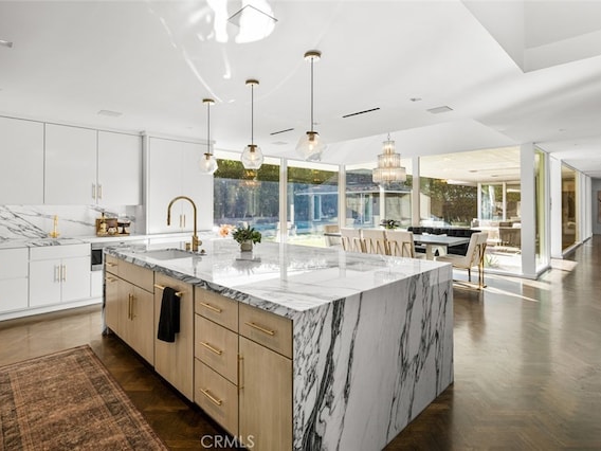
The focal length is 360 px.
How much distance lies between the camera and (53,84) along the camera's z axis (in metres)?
3.43

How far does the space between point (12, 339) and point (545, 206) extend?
28.9 ft

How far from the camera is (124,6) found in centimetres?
217

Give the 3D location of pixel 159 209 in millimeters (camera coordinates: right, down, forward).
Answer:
(-2217, -256, 5678)

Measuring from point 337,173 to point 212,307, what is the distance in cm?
780

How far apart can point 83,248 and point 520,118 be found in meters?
6.00

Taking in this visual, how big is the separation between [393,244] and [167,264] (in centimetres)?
362

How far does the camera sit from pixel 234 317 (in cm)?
189

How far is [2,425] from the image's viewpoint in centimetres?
218

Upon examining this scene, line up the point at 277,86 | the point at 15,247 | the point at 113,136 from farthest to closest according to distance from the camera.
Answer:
the point at 113,136, the point at 15,247, the point at 277,86

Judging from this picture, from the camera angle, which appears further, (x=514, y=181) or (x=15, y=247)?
(x=514, y=181)

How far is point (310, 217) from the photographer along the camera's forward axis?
876cm

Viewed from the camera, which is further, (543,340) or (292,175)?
(292,175)

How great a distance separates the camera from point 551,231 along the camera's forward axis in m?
8.91

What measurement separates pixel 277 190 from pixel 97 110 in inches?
167

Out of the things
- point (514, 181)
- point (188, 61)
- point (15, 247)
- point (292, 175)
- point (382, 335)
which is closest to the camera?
point (382, 335)

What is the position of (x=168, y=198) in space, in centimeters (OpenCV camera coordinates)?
(-211, -43, 580)

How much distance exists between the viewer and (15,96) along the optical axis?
12.4 feet

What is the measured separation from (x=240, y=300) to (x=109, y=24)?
2018mm

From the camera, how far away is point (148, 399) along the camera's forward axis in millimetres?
2480

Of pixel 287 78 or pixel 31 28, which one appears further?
pixel 287 78

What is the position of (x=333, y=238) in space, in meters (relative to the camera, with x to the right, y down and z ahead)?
(0.69, 0.28, 7.64)

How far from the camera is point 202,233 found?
6194mm
